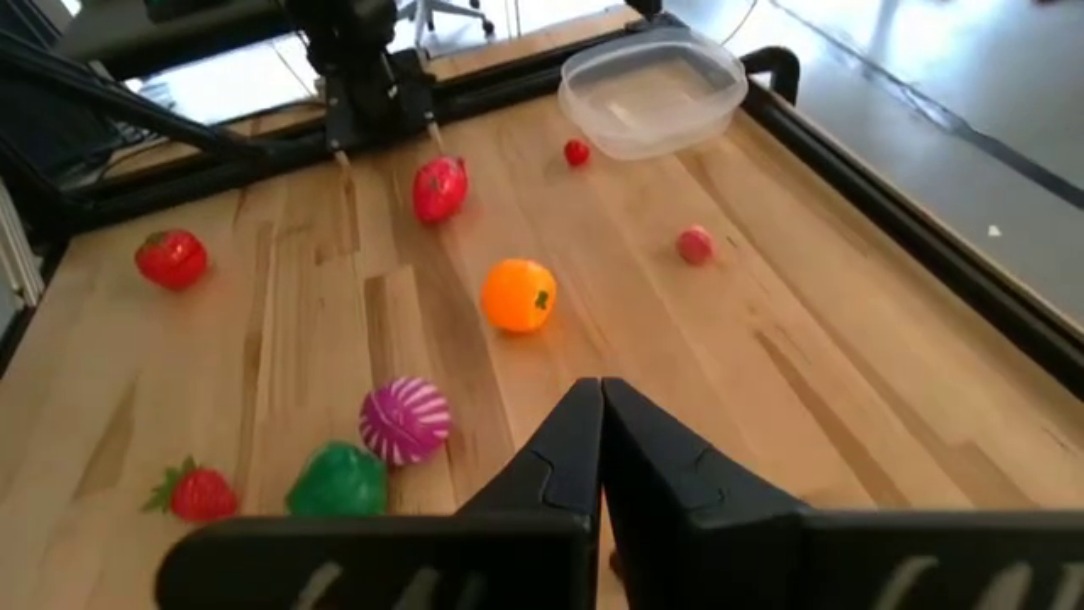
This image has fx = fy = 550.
<question>In top-left-origin pixel coordinates, is the y of the red tomato near x=171, y=255 minus the y of the strawberry near x=193, y=493 positive or negative?</question>
<answer>negative</answer>
<question>To move the view from the strawberry near x=193, y=493 over to the orange near x=520, y=285, should the frame pan right or left?</question>
<answer>right</answer>
<question>If the picture were mirrored horizontally, on which side of the red tomato near x=171, y=255 would the orange near x=520, y=285 show up, left or right?</question>
<answer>left</answer>
<question>Suppose you stand behind the camera facing the same way. Which shoulder, left or right, is the strawberry near x=193, y=493 farther from?</question>
<answer>right</answer>
